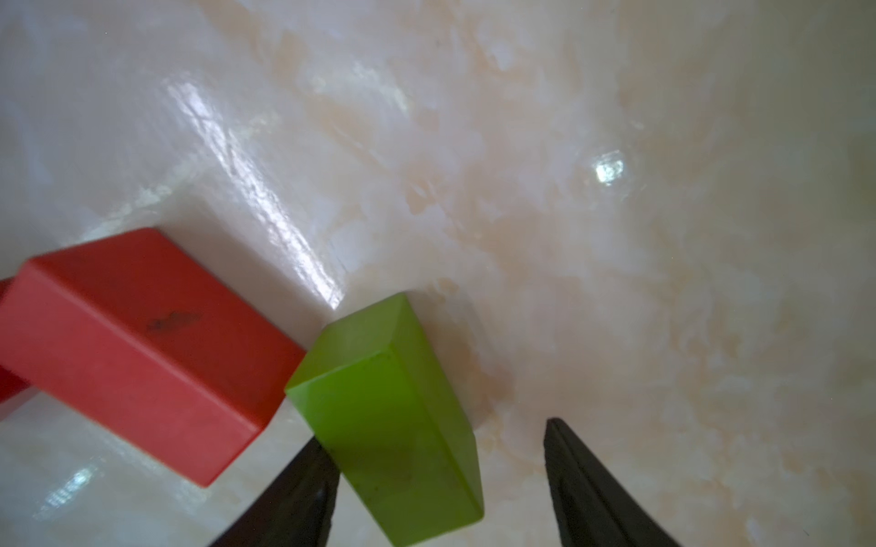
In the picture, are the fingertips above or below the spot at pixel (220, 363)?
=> below
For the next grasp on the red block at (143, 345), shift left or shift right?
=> left
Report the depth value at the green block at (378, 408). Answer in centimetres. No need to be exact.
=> 8
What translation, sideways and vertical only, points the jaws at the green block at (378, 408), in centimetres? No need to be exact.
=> left by 2, then up by 2
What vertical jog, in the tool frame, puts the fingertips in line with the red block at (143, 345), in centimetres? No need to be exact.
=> up by 4
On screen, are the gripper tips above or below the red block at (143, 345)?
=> below
